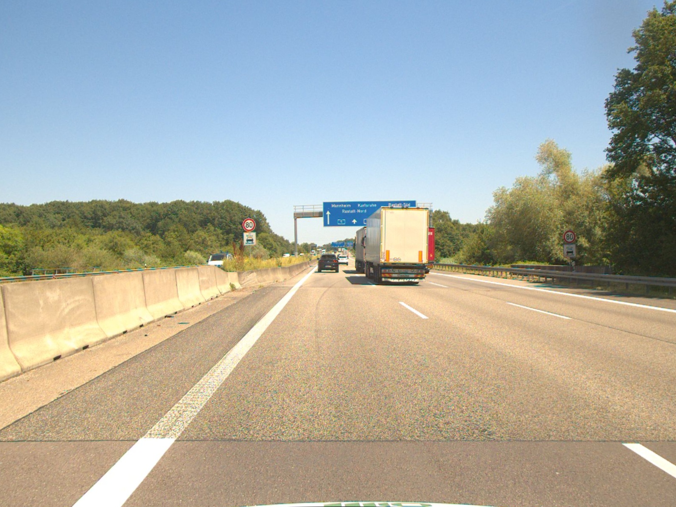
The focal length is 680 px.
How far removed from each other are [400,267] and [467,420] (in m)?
32.5

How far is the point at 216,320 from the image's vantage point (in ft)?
54.3

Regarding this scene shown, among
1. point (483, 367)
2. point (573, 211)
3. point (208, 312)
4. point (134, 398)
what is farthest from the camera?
point (573, 211)

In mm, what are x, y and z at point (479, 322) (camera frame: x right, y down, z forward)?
(3359, 1563, 16154)

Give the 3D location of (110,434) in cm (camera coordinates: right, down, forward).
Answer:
(-198, 150, 595)

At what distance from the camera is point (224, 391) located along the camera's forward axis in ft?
25.6

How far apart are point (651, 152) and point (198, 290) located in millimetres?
28303

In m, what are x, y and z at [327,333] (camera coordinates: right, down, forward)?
(-0.21, 1.55, 13.82)

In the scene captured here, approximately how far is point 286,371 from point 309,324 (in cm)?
627

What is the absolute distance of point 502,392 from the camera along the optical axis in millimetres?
7779

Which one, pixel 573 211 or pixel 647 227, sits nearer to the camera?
pixel 647 227

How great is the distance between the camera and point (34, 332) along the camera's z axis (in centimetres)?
988

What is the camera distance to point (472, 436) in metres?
5.92

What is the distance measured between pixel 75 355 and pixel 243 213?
29.2 metres

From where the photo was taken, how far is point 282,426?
20.5 ft

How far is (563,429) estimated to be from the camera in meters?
6.15

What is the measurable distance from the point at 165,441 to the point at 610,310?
55.6ft

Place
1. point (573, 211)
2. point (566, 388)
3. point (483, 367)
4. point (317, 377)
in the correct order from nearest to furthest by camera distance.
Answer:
1. point (566, 388)
2. point (317, 377)
3. point (483, 367)
4. point (573, 211)

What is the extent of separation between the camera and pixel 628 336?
13.4m

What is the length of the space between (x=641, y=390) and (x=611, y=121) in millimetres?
32554

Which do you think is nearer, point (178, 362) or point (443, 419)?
point (443, 419)

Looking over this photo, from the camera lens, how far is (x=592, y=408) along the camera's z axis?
7024mm

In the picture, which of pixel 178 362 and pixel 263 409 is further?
pixel 178 362
